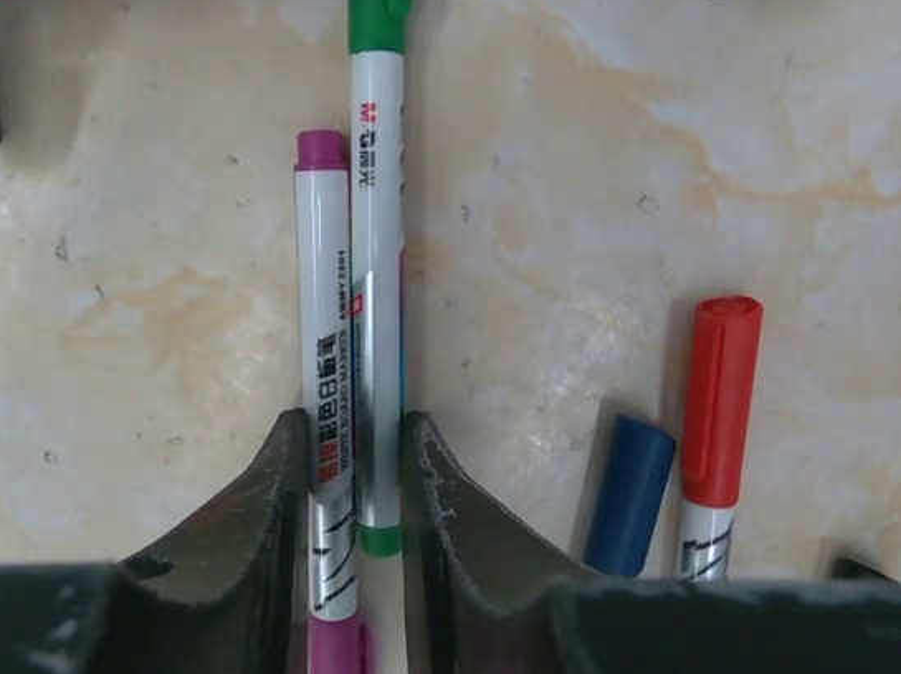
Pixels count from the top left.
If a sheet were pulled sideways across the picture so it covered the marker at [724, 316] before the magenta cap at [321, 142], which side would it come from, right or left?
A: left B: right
B: right

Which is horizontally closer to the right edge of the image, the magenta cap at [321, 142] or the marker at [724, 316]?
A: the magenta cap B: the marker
B: the marker

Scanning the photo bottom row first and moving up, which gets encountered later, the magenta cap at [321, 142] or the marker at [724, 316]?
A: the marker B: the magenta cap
B: the magenta cap

